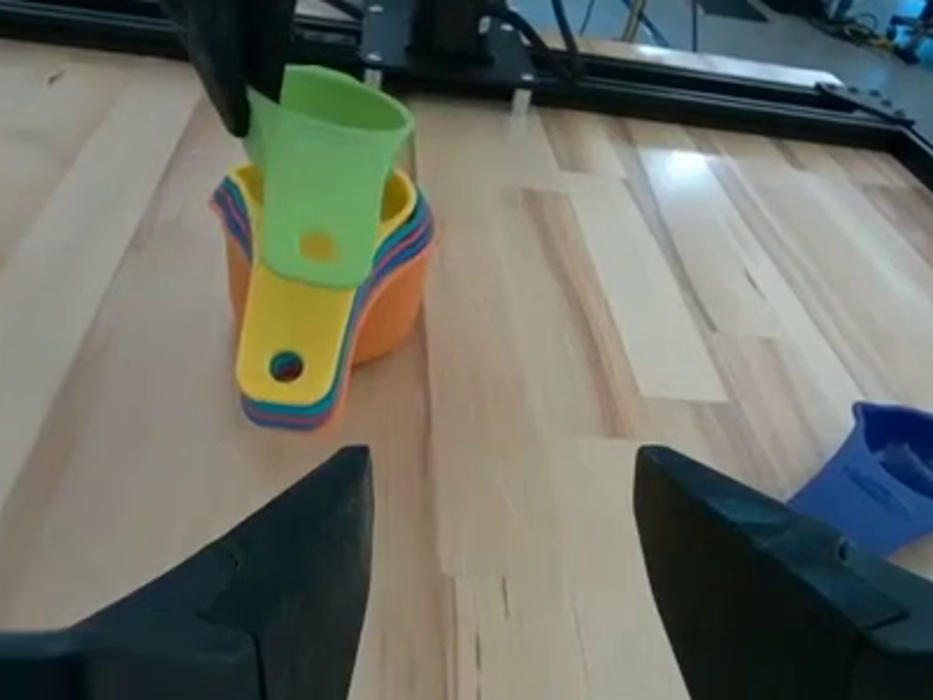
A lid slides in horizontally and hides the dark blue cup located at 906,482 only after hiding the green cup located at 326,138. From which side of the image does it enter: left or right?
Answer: left
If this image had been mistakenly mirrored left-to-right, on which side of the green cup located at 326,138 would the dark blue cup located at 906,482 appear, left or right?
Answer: left
